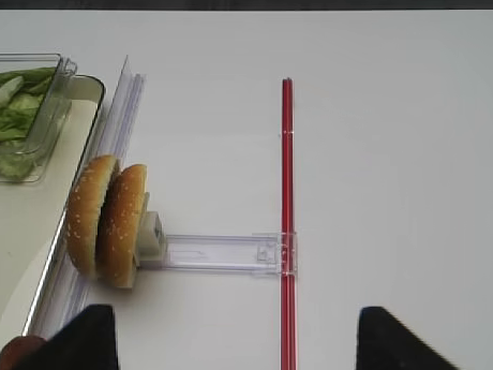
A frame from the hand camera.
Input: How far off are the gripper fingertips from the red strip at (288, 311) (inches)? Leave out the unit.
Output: 11.1
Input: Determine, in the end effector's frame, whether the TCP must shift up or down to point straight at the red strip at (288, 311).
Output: down
